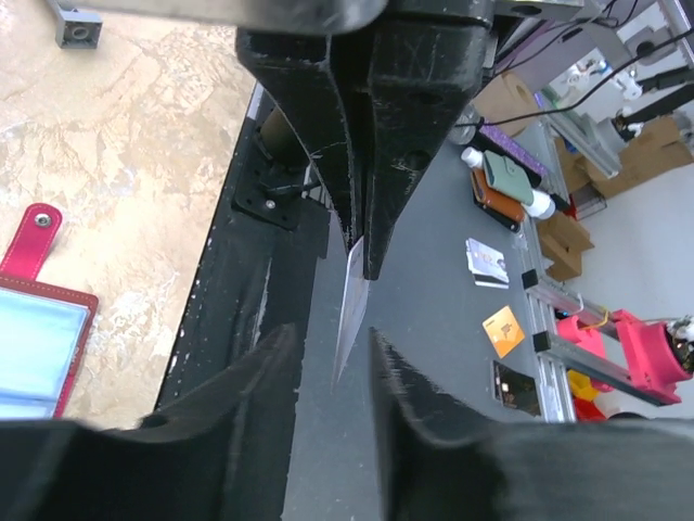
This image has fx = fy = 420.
Question: Distance of the surface at [459, 87] from camera < 40 mm? (Y/N)
Answer: N

Question: Who is nearer to the camera, the surface at [284, 382] or the surface at [527, 229]? Answer in a sentence.
Answer: It looks like the surface at [284, 382] is nearer.

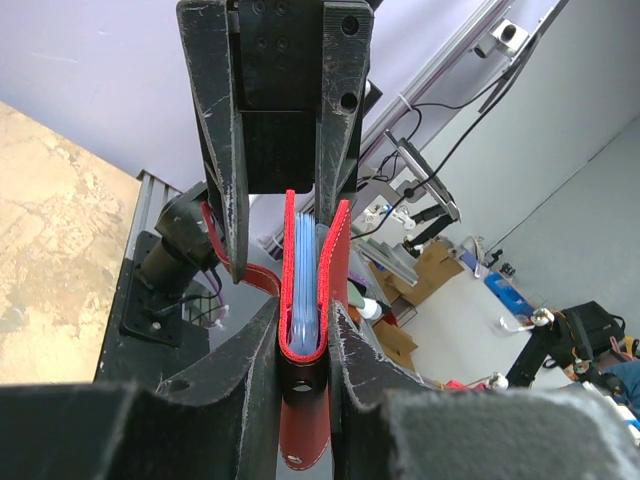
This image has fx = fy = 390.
Question: Distance of the surface at [450, 171] from camera < 1000 mm? (Y/N)
Answer: N

Question: Who is nearer to the camera, the surface at [387, 130] or the surface at [505, 155]? Answer in a sentence.
Answer: It looks like the surface at [387, 130] is nearer.

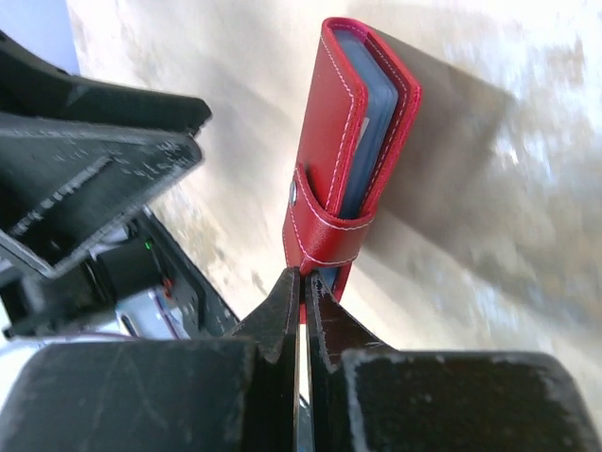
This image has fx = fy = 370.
Question: Distance of the surface at [189, 235] from camera < 800 mm? (Y/N)
Answer: Y

Question: Who is nearer to the camera, the surface at [574, 244] or the surface at [252, 143]? Answer in a sentence.
Answer: It looks like the surface at [574, 244] is nearer.

